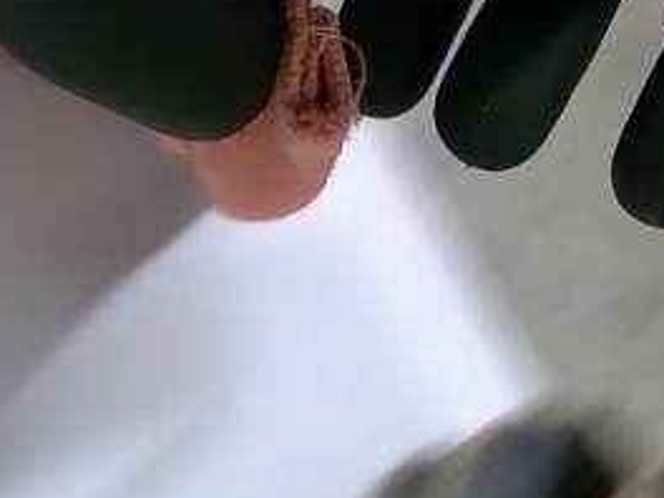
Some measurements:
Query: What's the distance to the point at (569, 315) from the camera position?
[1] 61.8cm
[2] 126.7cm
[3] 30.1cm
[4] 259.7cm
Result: [1] 61.8cm
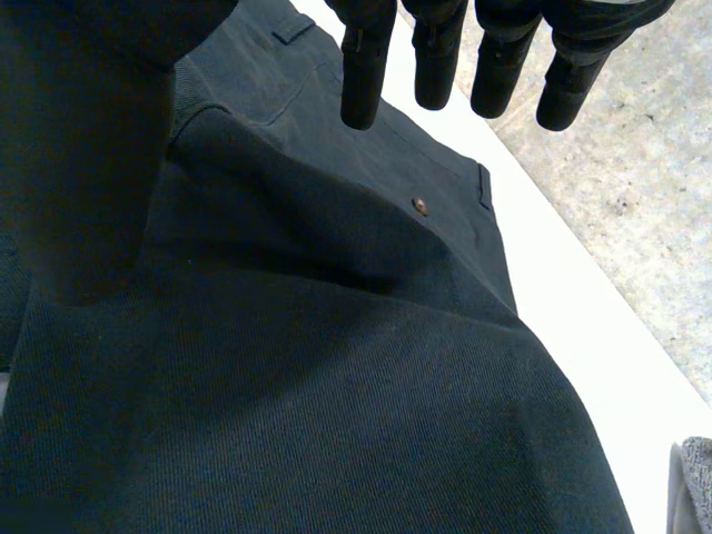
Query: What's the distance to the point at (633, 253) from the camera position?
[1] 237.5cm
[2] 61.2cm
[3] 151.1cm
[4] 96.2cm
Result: [2] 61.2cm
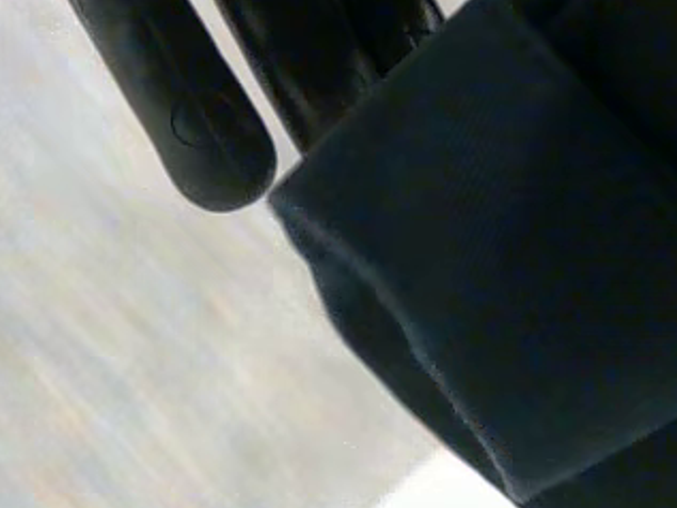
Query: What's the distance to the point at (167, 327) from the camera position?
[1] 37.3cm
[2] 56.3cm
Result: [2] 56.3cm
